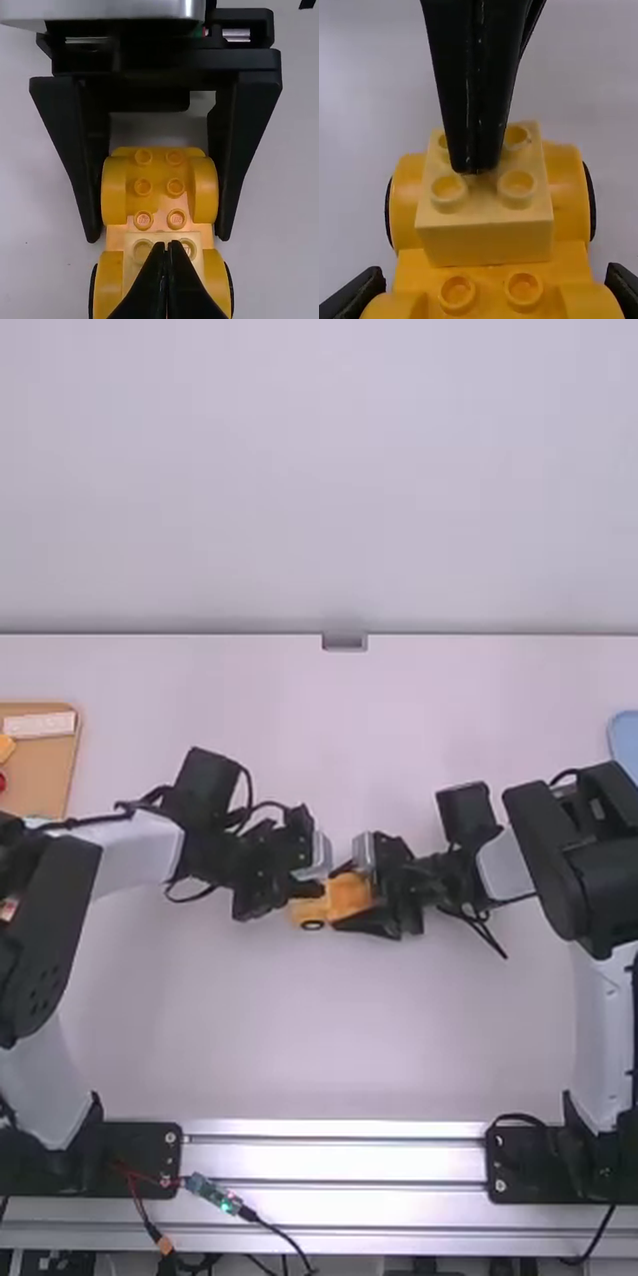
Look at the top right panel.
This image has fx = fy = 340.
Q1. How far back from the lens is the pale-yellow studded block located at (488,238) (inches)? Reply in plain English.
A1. Its depth is about 3.4 inches.

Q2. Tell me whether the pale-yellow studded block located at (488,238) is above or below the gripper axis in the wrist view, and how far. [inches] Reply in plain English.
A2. 0.7 inches up in the wrist view.

